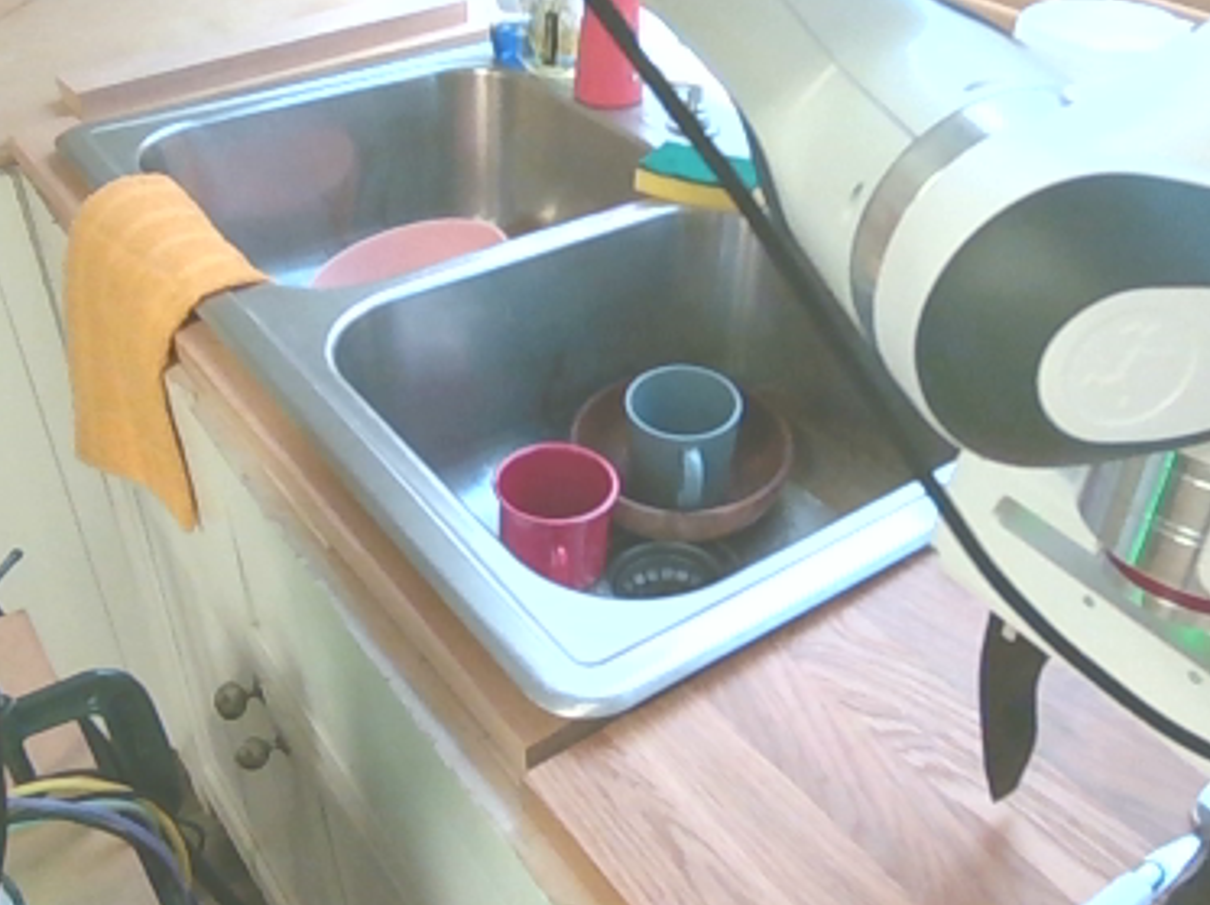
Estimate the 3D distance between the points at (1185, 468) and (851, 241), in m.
0.122
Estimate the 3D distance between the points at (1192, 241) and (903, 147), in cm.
8.2
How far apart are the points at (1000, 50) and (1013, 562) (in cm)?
20.1
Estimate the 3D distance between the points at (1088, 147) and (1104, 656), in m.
0.219
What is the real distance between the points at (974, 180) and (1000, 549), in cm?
21.1
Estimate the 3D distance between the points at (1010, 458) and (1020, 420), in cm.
2.0
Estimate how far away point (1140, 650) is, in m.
0.446
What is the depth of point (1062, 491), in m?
0.457
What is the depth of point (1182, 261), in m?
0.302
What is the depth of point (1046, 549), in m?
0.471
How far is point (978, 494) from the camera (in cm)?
49.4
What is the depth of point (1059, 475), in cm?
45.7
